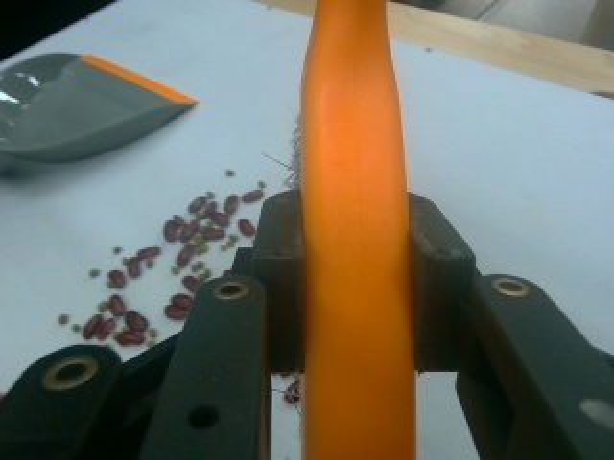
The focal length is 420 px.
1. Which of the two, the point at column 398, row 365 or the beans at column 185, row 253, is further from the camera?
the beans at column 185, row 253
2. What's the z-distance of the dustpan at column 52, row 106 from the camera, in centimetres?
39.4 centimetres
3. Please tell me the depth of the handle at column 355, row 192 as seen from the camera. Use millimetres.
69 millimetres
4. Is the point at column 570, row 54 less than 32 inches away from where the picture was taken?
yes
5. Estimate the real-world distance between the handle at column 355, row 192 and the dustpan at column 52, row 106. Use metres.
0.423 metres
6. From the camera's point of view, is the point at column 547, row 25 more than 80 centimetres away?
yes
